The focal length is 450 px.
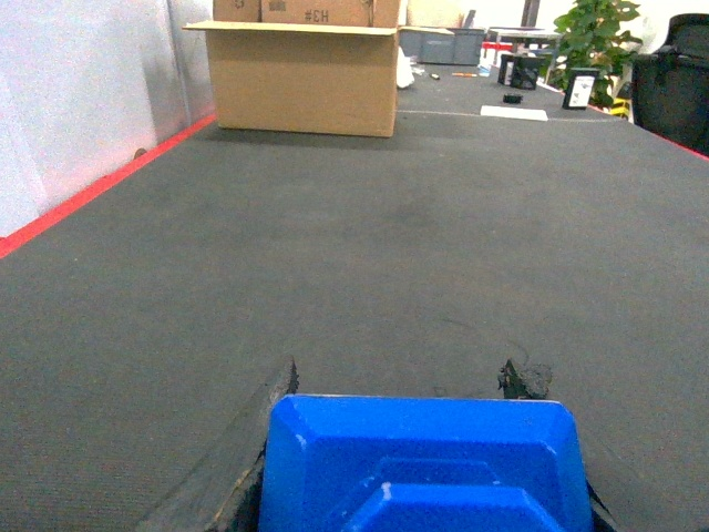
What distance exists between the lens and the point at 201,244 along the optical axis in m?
0.626

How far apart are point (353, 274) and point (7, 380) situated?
360 millimetres

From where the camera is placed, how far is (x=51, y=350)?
427mm

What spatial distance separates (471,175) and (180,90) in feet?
2.550

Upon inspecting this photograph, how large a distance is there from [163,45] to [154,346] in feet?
2.945

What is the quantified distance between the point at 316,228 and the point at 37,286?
0.356m

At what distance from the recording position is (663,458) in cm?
34.3

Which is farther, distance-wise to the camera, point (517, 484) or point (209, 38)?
point (209, 38)

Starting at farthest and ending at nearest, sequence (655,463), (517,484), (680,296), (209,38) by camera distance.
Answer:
1. (209,38)
2. (680,296)
3. (655,463)
4. (517,484)

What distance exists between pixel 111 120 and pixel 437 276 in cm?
72.4

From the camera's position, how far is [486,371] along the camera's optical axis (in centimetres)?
42.0

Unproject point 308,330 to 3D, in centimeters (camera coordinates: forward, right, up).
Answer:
(46.7, -5.9, -5.6)

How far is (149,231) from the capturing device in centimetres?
65.6

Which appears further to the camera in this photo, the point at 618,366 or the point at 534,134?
the point at 534,134

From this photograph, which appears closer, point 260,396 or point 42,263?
point 260,396

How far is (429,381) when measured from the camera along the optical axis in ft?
1.335

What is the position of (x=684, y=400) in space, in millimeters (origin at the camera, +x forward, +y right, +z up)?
(395, 282, -109)

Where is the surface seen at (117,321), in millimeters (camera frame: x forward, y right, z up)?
(469, -260, -47)

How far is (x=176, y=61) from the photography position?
112.2 centimetres

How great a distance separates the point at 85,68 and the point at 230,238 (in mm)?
461

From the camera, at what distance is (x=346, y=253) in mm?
614

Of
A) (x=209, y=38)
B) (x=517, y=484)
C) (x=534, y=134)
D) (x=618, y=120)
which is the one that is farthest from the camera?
(x=618, y=120)

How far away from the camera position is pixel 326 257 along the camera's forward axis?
1.969 feet
